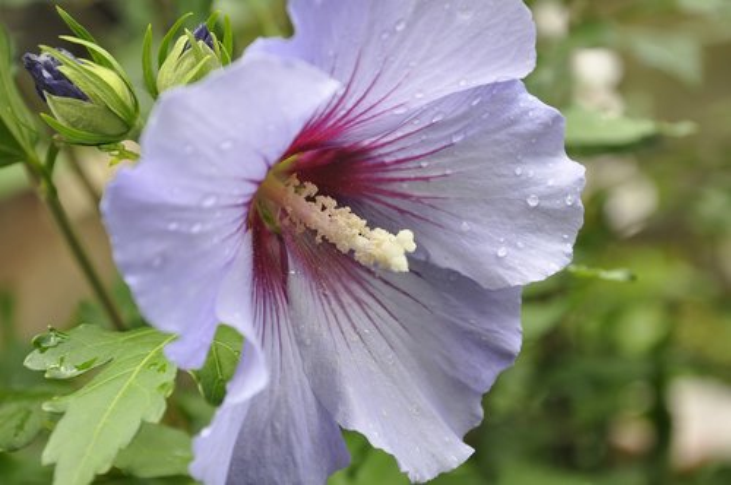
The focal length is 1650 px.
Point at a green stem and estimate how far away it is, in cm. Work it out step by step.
Position in the image: (70, 233)
Endpoints: (31, 154), (120, 330)
Size in the image = √((120 − 31)² + (330 − 154)²) = 197 px
Actual size ≈ 4.5 cm
Distance = focal length × actual size ÷ size in the image = 1650 × 4.5 ÷ 197 = 37.7 cm
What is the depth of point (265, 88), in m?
0.288
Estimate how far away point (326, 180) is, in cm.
35.1
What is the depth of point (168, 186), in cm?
28.8
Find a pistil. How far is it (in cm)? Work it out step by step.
Position in the image: (338, 225)
Endpoints: (262, 184), (408, 266)
Size in the image = √((408 − 262)² + (266 − 184)²) = 167 px
Actual size ≈ 3.4 cm
Distance = focal length × actual size ÷ size in the image = 1650 × 3.4 ÷ 167 = 33.6 cm
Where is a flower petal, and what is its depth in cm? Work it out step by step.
Position in the image: (202, 189)
Endpoints: (146, 317), (266, 57)
Size in the image = √((266 − 146)² + (317 − 57)²) = 286 px
Actual size ≈ 5.0 cm
Distance = focal length × actual size ÷ size in the image = 1650 × 5.0 ÷ 286 = 28.8 cm
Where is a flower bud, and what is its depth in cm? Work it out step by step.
Position in the image: (84, 97)
Endpoints: (25, 54), (129, 132)
Size in the image = √((129 − 25)² + (132 − 54)²) = 130 px
Actual size ≈ 2.5 cm
Distance = focal length × actual size ÷ size in the image = 1650 × 2.5 ÷ 130 = 31.7 cm
